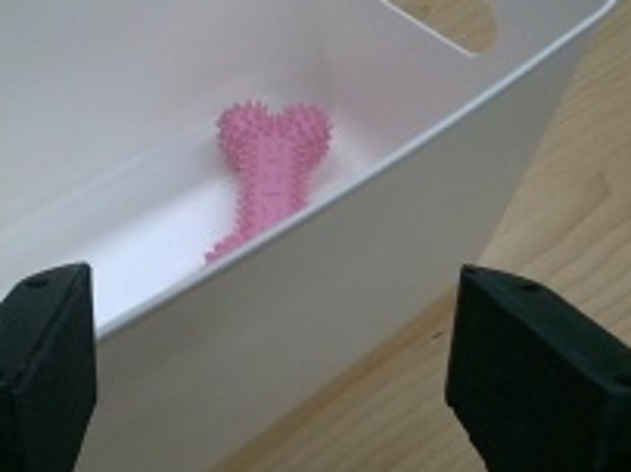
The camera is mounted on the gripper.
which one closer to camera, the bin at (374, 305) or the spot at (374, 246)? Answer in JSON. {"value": "spot at (374, 246)"}
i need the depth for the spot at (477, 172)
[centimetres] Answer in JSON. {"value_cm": 22}
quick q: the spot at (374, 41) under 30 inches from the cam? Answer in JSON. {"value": true}
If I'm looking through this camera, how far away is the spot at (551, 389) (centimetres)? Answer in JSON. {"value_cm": 8}
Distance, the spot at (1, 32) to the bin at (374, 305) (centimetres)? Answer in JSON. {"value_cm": 18}
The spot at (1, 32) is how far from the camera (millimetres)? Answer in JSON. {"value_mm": 261}
